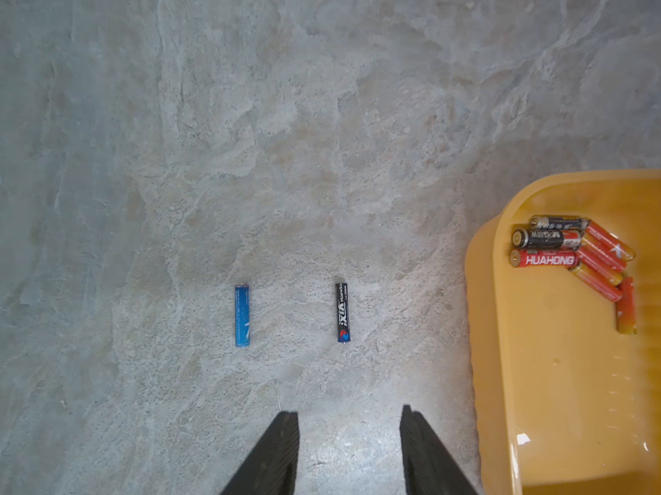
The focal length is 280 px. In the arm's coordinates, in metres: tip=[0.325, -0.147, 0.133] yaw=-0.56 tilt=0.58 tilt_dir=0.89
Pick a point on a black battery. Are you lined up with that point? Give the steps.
Black battery: pixel (342, 312)
Going straight down, the gripper lands at: (342, 346)
Gap right in the image ≈ 0.000 m
Gap up in the image ≈ 0.025 m
Image right, in the arm's axes = (cos(yaw), sin(yaw)) = (cos(-0.56), sin(-0.56)) = (0.847, -0.531)
Image up, in the arm's axes = (-sin(yaw), cos(yaw)) = (0.531, 0.847)
Move = gap right * image right + gap up * image up = 0.000 * (0.847, -0.531) + 0.025 * (0.531, 0.847) = (0.013, 0.021) m
Target = tip + move = (0.325, -0.147) + (0.013, 0.021) = (0.338, -0.126) m
Length of the move = sqrt(0.013^2 + 0.021^2) = 0.025 m
Lined up (within 0.02 m)? 0.025 >= 0.02, so no
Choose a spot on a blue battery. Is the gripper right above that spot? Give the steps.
Blue battery: pixel (241, 315)
Going straight down, the gripper lands at: (342, 346)
Gap right in the image ≈ -0.073 m
Gap up in the image ≈ 0.024 m
Image right, in the arm's axes = (cos(yaw), sin(yaw)) = (cos(-0.56), sin(-0.56)) = (0.847, -0.531)
Image up, in the arm's axes = (-sin(yaw), cos(yaw)) = (0.531, 0.847)
Move = gap right * image right + gap up * image up = -0.073 * (0.847, -0.531) + 0.024 * (0.531, 0.847) = (-0.049, 0.059) m
Target = tip + move = (0.325, -0.147) + (-0.049, 0.059) = (0.276, -0.088) m
Length of the move = sqrt((-0.049)^2 + 0.059^2) = 0.077 m
Lined up (within 0.02 m)? 0.077 >= 0.02, so no
